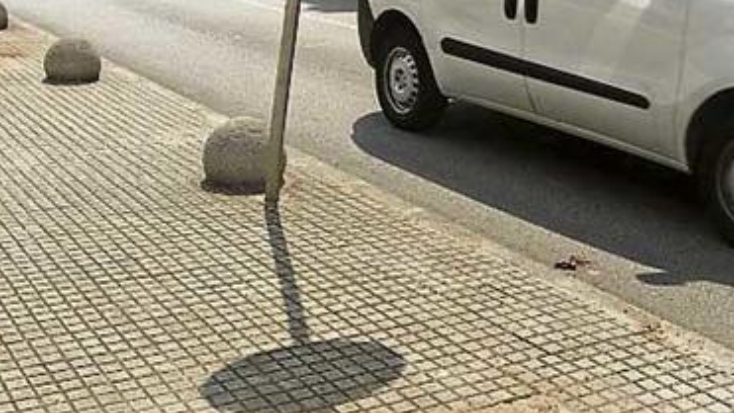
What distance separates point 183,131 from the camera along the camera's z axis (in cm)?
827

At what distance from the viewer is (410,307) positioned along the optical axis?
5025 mm

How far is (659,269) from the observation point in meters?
5.76

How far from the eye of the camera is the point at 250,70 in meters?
11.2

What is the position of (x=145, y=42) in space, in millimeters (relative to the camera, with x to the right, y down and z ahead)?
(-2392, -1772, 12874)

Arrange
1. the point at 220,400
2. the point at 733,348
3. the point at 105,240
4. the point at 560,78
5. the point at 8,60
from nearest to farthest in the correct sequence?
the point at 220,400 < the point at 733,348 < the point at 105,240 < the point at 560,78 < the point at 8,60

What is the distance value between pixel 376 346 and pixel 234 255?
4.11 feet

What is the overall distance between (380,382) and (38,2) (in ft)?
44.9

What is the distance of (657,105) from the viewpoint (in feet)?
20.6

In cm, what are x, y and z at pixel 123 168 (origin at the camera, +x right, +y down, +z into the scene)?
(-147, -23, 721)

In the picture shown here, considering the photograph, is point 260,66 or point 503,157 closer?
point 503,157

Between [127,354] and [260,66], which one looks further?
[260,66]

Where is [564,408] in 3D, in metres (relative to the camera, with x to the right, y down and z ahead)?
(0.66, 0.67, 4.12)

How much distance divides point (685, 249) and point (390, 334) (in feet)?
6.56

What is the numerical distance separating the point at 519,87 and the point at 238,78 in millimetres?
4049

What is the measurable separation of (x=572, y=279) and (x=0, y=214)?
117 inches

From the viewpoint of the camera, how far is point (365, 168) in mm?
7614

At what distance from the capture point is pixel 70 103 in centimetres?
917

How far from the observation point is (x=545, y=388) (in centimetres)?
428

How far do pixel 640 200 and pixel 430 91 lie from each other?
1.90m

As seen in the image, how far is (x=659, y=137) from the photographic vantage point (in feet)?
20.9

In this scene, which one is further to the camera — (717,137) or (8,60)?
(8,60)

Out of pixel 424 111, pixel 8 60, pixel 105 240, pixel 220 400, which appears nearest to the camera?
pixel 220 400
